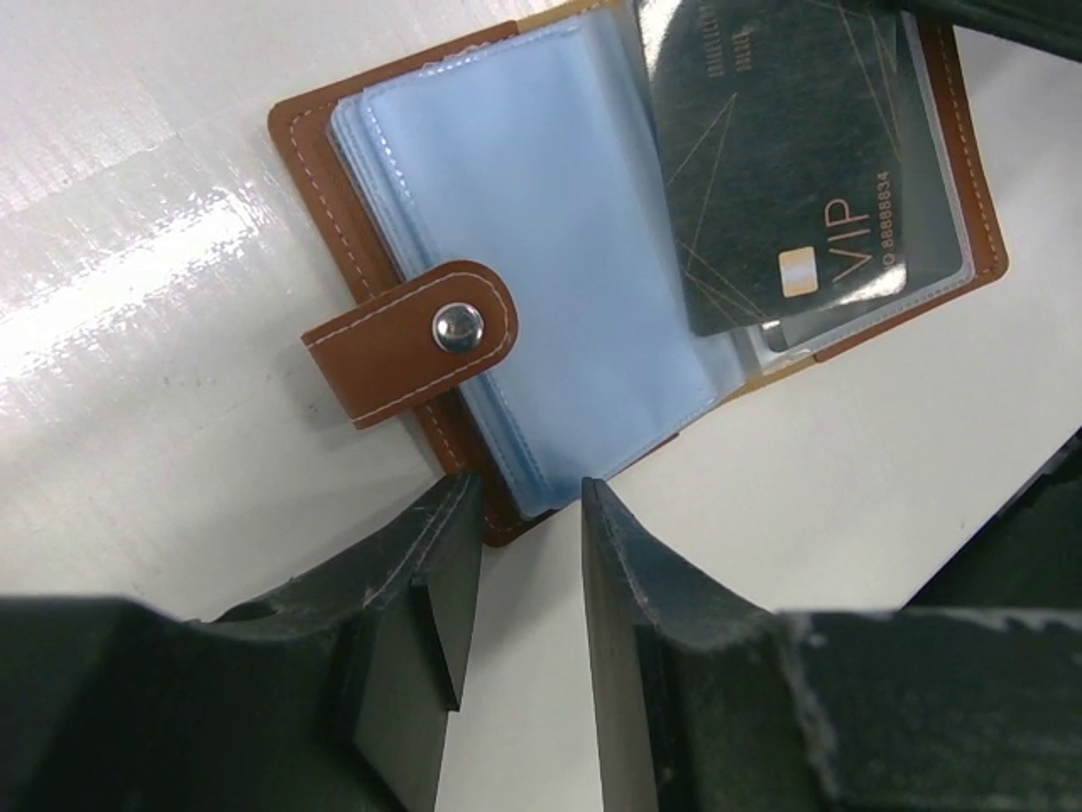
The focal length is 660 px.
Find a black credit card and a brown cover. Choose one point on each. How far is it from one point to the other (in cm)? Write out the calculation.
Black credit card: at (771, 92), depth ≈ 13.9 cm
Brown cover: at (298, 119), depth ≈ 12.6 cm
Difference across the image ≈ 9.7 cm
Depth difference = 13.9 - 12.6 = 1.3 cm
Distance = √(difference across the image² + depth difference²) = √(9.7² + 1.3²) = 9.8 cm
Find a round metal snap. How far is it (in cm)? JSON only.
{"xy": [457, 325], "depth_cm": 12.3}
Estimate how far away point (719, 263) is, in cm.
14.8
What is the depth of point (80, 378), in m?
0.120
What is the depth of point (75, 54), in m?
0.113
